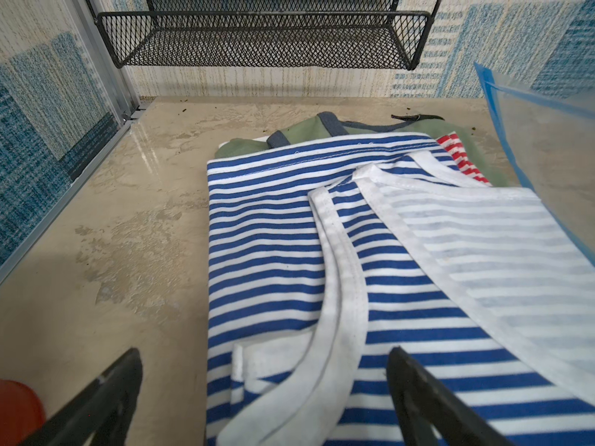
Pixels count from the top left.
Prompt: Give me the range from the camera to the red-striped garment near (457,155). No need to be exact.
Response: The camera is 23 centimeters from the red-striped garment near (457,155).

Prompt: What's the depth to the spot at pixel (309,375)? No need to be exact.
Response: That's 11 centimeters.

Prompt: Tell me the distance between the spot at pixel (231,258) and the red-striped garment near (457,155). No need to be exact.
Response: That's roughly 20 centimeters.

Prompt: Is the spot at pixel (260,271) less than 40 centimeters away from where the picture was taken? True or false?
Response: True.

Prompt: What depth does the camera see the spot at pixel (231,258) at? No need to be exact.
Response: It's about 16 centimeters away.

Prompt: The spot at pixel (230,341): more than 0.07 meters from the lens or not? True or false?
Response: True.

